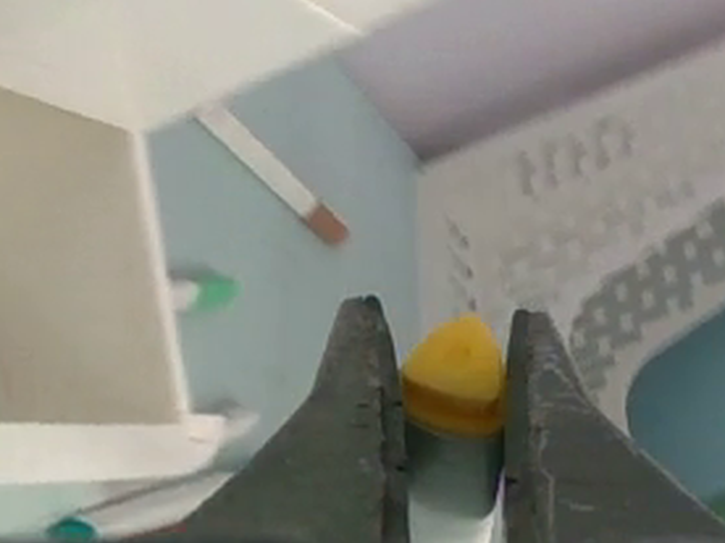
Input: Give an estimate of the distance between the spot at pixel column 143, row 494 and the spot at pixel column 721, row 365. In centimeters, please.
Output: About 37.2cm, straight-line.
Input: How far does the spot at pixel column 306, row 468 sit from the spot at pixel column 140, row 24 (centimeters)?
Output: Looks like 20.8cm.
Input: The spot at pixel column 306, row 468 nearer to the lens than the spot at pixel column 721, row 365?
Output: yes
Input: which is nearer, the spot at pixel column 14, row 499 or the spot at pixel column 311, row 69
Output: The spot at pixel column 14, row 499 is closer to the camera.
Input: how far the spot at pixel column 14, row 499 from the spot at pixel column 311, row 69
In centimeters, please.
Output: Looks like 36.5cm.
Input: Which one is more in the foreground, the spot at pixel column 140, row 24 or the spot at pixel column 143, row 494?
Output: It looks like the spot at pixel column 140, row 24 is nearer.
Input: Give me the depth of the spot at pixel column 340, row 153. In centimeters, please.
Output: 64.8cm from the camera.
